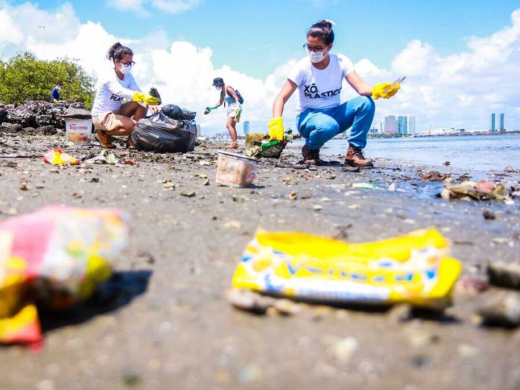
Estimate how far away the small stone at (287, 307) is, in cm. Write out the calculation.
Edge pixels: (274, 303), (300, 312)
Physical size ~ 10.3 cm
Size in pixels = sqrt((300 - 274)**2 + (312 - 303)**2) = 28 px
Focal length ~ 390 px
Depth = focal length * physical size / size in pixels = 390 * 10.3 / 28 = 143.5 cm
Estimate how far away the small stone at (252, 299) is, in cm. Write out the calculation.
Edge pixels: (225, 294), (272, 307)
Physical size ~ 17.9 cm
Size in pixels = sqrt((272 - 225)**2 + (307 - 294)**2) = 49 px
Depth = focal length * physical size / size in pixels = 390 * 17.9 / 49 = 142.5 cm
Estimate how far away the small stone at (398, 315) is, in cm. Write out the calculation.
Edge pixels: (388, 313), (412, 313)
Physical size ~ 8.3 cm
Size in pixels = 412 - 388 = 24 px
Depth = focal length * physical size / size in pixels = 390 * 8.3 / 24 = 134.9 cm
